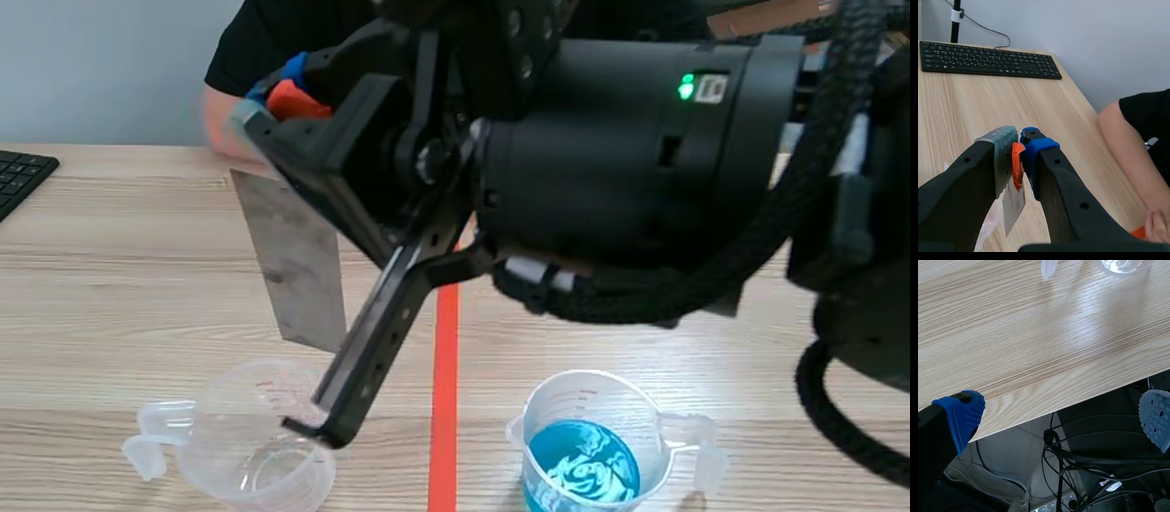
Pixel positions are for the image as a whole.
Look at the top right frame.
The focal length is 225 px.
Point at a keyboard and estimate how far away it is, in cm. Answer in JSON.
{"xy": [988, 59], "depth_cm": 65.5}
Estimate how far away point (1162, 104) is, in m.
0.522
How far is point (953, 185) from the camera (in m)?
0.072
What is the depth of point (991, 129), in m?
0.504
